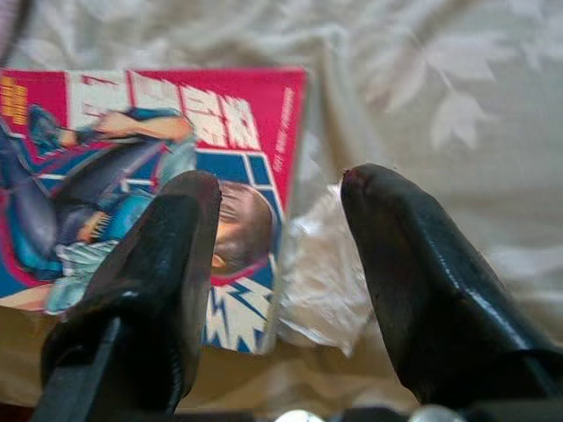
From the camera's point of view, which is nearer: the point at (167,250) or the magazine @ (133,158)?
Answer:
the point at (167,250)
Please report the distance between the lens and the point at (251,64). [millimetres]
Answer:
208 millimetres
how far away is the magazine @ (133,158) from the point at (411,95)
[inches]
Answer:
6.1 inches
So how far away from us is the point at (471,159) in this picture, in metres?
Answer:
0.172 metres
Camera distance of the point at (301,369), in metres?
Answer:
0.172 metres
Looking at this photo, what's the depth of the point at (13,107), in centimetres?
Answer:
22.2 centimetres
